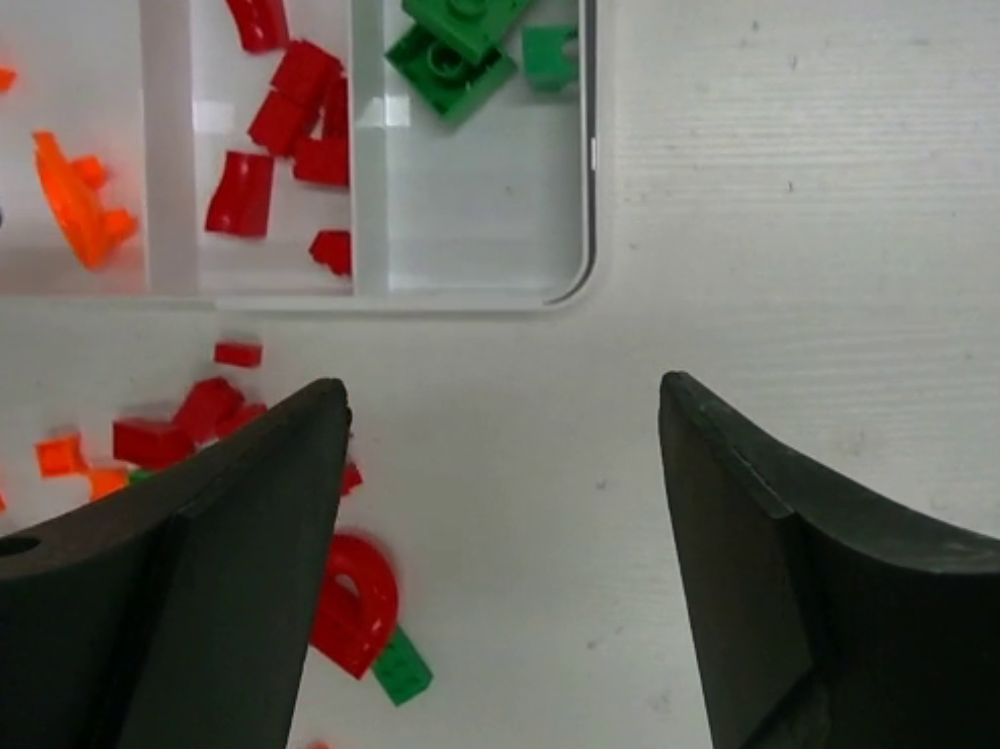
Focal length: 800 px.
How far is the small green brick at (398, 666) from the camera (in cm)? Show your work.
Physical span ≈ 2.2 cm
Edge pixels: (386, 648), (417, 695)
Span in the image = sqrt((417 - 386)^2 + (695 - 648)^2) = 56 px
Depth = focal length * physical span / span in the image = 800 * 2.2 / 56 = 31.4 cm
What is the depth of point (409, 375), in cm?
31.3
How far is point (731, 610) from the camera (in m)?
0.096
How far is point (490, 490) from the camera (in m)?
0.310
